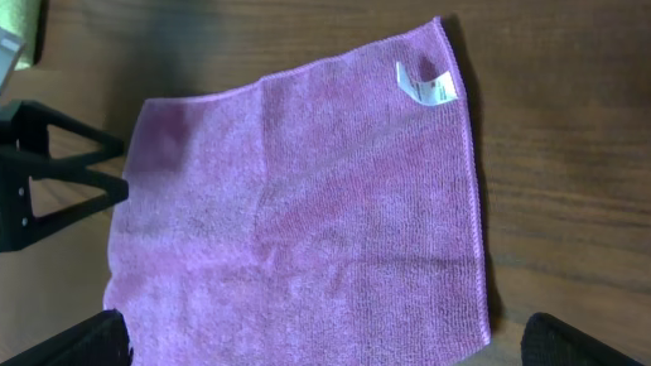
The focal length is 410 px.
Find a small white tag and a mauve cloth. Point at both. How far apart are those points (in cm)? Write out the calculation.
Small white tag: pixel (432, 94), depth ≈ 23.0 cm
Mauve cloth: pixel (297, 292), depth ≈ 25.6 cm
Offset across the image ≈ 14.1 cm
Depth offset = 25.6 - 23.0 = 2.6 cm
Straight-line distance = √(offset across the image² + depth offset²) = √(14.1² + 2.6²) = 14.3 cm
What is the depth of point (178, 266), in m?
0.309
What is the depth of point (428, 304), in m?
0.213
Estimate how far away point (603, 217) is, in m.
0.189
